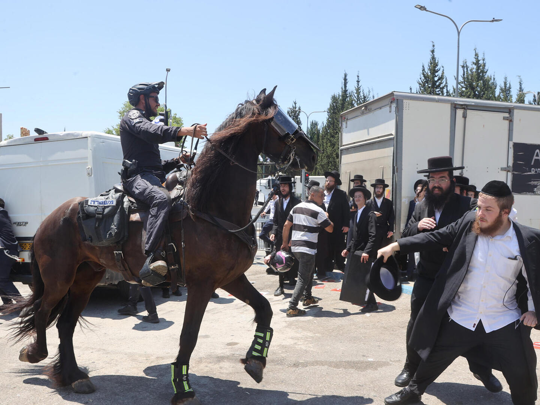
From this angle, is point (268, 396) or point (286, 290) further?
point (286, 290)

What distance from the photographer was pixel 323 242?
407 inches

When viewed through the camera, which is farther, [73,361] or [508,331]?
[73,361]

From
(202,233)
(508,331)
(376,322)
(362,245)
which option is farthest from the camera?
(362,245)

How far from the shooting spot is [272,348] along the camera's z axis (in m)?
5.62

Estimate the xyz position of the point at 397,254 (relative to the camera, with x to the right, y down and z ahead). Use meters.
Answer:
(1.19, 0.49, 4.42)

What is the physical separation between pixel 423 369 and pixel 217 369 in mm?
2119

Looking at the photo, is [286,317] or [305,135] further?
[286,317]

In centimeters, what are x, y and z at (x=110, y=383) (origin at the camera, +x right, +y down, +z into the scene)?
(-153, 173, 447)

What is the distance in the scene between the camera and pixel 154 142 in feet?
13.7

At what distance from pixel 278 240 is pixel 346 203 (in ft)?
6.00

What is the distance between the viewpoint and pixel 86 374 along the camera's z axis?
14.4ft

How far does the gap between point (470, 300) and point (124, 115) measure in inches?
134

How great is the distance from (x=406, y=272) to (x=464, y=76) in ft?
91.7

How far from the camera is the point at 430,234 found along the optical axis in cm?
382

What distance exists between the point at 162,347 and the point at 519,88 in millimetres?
49083

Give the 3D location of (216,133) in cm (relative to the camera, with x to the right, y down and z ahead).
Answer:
(-47, -60, 409)

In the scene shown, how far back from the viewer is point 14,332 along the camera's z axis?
6.32 metres

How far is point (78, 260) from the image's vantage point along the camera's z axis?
474 cm

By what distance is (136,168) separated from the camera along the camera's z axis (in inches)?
178

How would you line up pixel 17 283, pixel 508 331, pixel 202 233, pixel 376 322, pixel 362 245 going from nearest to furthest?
pixel 508 331, pixel 202 233, pixel 376 322, pixel 362 245, pixel 17 283

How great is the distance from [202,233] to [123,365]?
2.10 metres

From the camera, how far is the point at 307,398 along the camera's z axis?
4.03 m
